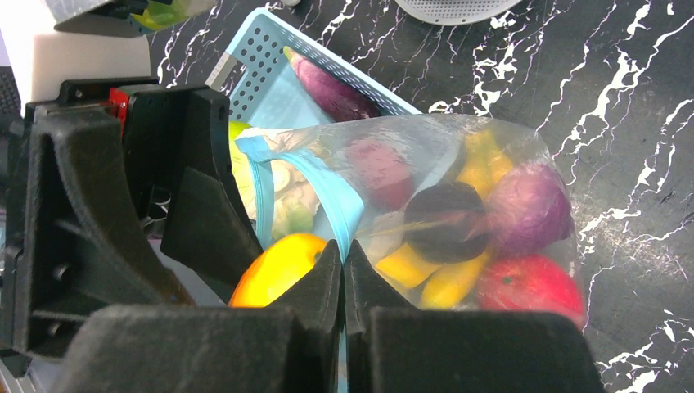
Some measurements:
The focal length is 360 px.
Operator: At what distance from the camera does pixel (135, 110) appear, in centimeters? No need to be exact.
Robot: I'd estimate 14 cm.
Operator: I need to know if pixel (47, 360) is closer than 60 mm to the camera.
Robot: No.
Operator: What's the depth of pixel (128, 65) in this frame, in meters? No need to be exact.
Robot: It's 0.15 m away.
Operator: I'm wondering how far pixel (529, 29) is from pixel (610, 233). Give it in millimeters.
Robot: Looks like 217 mm.
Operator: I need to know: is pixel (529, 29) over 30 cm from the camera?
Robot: Yes.
